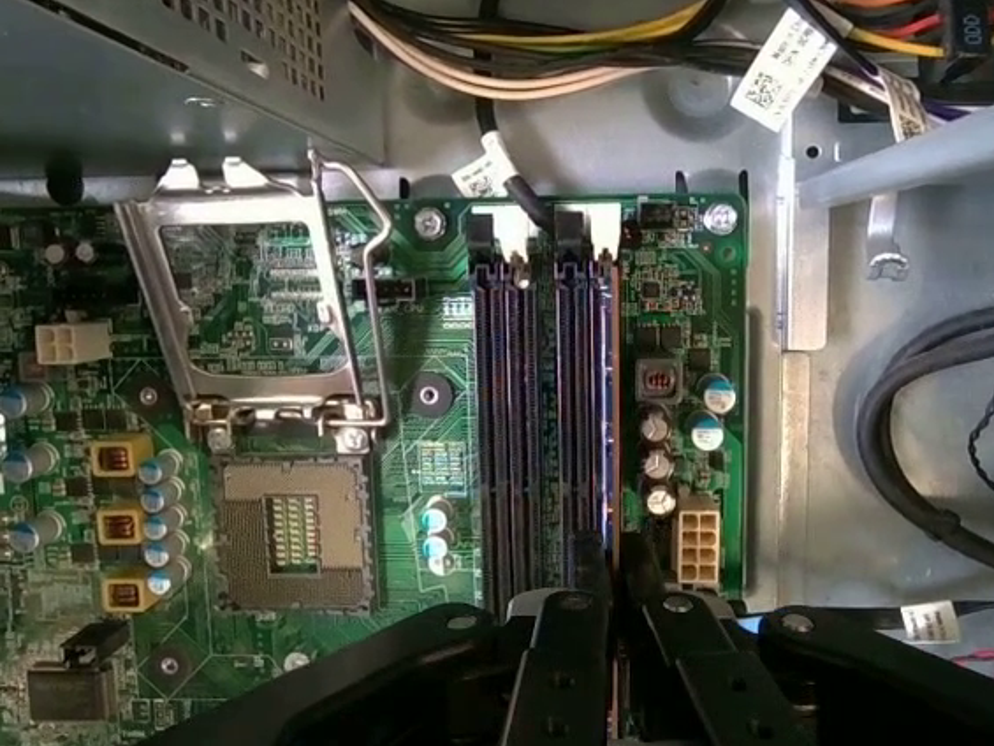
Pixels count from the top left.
Query: If the open processor socket and the ram got mixed up and traded places, where would the ram sit relative to the open processor socket afterward, right or left?
Result: left
Query: A curtain drawn sideways across the camera's view hides the open processor socket sooner than the ram. Was it drawn from the left or right?
Result: left
Query: Which image half, right or left, should the arm drop a lid in so it shares a side with the part of the green motherboard near 695,314?
Result: right
